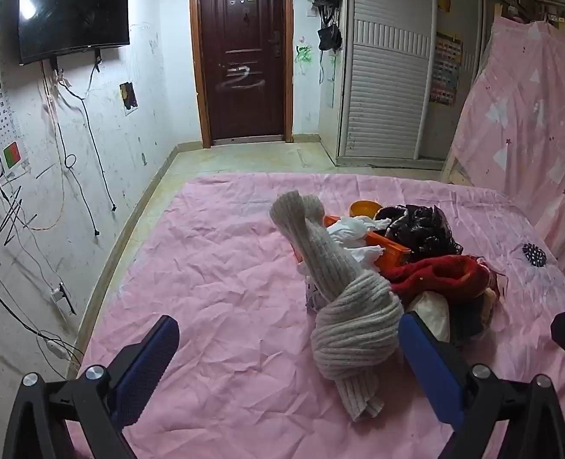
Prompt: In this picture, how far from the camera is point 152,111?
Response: Estimated at 180.5cm.

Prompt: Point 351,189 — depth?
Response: The depth is 35.6cm.

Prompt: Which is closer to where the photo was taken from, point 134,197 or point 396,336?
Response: Going with point 396,336.

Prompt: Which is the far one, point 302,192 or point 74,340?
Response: I think point 74,340.

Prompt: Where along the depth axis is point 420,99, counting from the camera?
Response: 177.3cm or so.

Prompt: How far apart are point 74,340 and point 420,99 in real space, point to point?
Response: Roughly 271.0cm.

